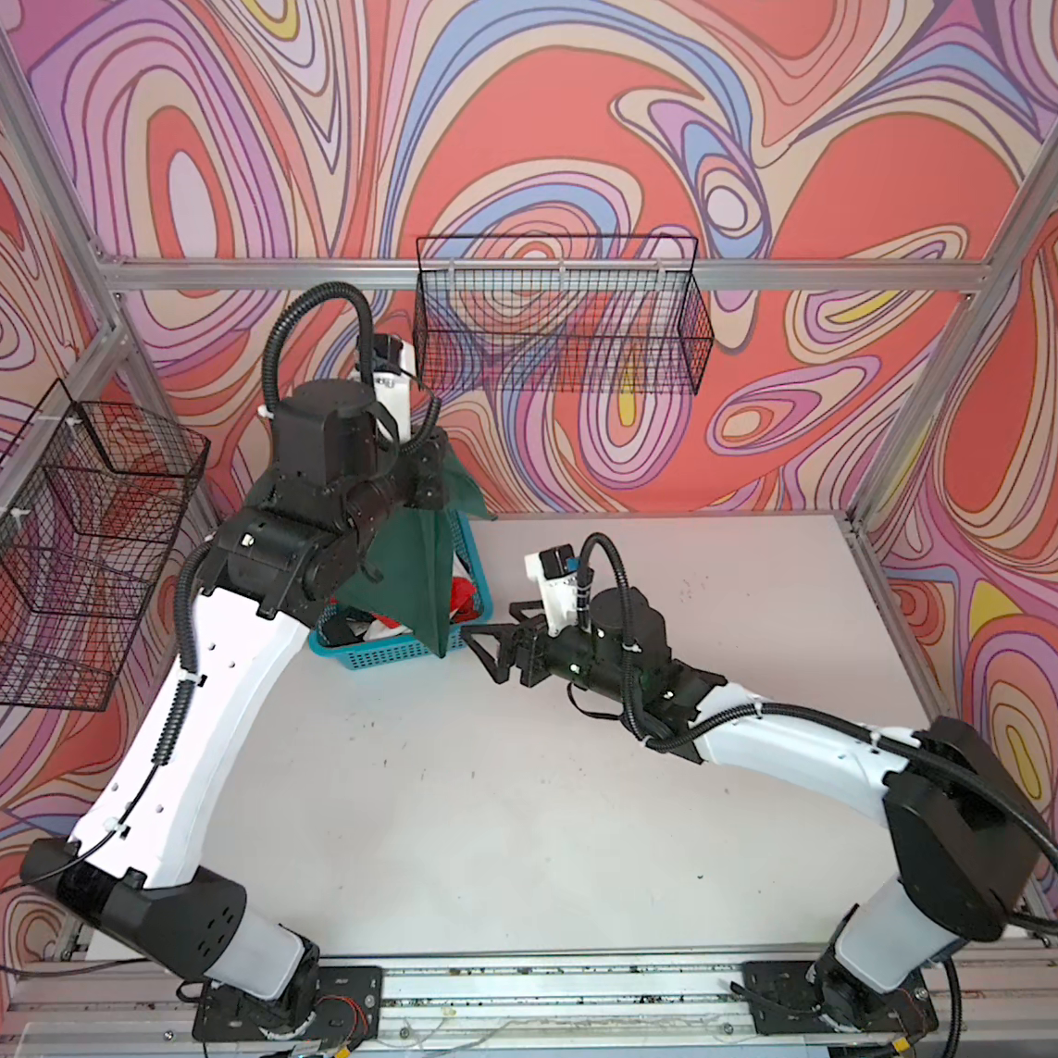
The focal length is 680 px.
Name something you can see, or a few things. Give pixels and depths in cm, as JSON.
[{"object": "aluminium mounting rail", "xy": [651, 1037], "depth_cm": 72.9}]
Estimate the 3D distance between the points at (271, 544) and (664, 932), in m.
0.654
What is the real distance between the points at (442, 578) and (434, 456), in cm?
57.2
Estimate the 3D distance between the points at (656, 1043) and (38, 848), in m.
0.637
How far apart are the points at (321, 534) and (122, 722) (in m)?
0.730
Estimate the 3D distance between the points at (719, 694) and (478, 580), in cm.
47.4
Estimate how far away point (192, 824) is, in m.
0.424
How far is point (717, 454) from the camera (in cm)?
119.8
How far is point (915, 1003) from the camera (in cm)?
73.9
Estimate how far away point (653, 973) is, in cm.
77.7
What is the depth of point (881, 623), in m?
1.110
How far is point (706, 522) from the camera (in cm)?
128.4
